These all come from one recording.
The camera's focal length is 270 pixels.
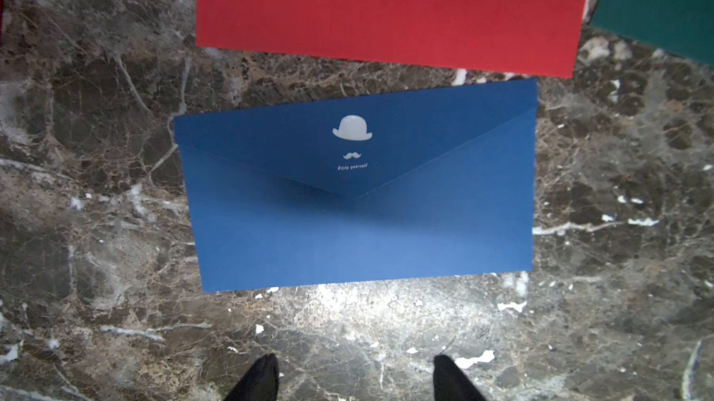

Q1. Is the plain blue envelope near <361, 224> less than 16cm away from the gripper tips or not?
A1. Yes

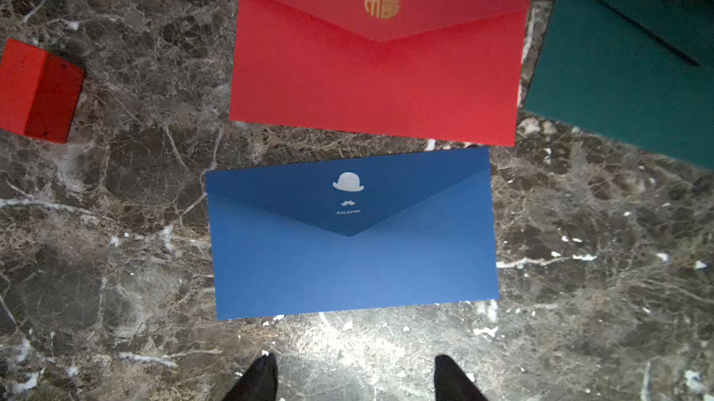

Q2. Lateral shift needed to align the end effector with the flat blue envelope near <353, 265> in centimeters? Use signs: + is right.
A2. 0.4

